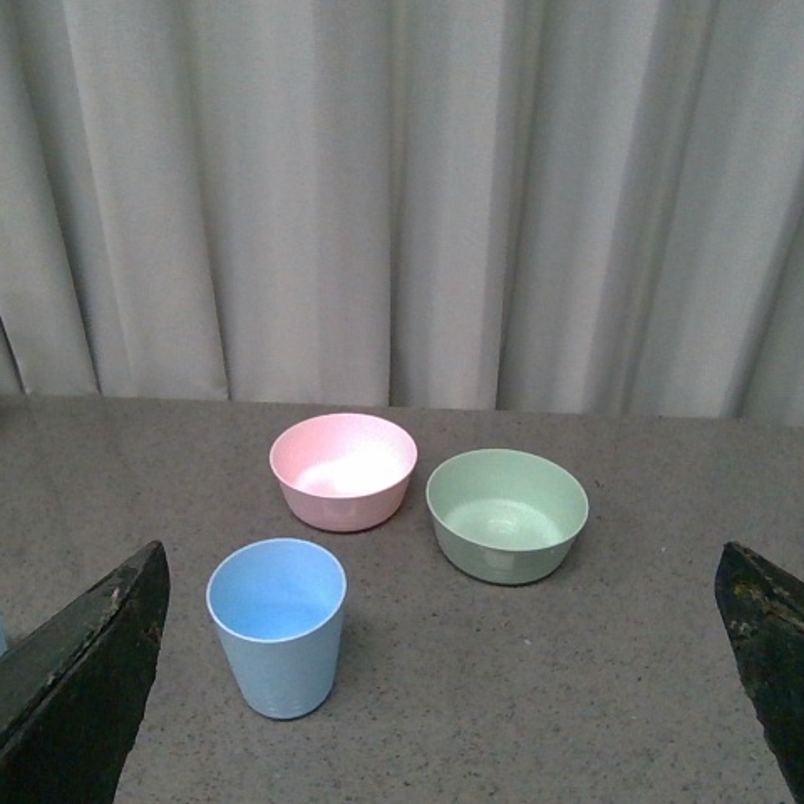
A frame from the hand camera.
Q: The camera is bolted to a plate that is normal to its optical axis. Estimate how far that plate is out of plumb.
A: 30°.
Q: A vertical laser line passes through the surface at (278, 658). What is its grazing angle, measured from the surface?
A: 8°.
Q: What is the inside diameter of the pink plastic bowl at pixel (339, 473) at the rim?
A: 11.7 centimetres.
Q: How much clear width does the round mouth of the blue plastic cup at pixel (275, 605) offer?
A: 7.3 centimetres.
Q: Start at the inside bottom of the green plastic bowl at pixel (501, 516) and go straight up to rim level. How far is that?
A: 4.2 centimetres.
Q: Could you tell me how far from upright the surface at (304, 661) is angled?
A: 7°.
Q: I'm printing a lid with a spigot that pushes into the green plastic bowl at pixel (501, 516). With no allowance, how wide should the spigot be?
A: 11.5 centimetres.
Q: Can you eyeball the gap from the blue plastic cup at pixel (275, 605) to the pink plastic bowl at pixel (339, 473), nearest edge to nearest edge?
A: 9.1 centimetres.
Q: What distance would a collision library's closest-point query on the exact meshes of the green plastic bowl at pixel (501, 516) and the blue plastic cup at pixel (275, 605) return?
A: 10.0 centimetres.
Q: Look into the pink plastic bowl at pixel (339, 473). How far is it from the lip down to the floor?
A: 4.2 centimetres.
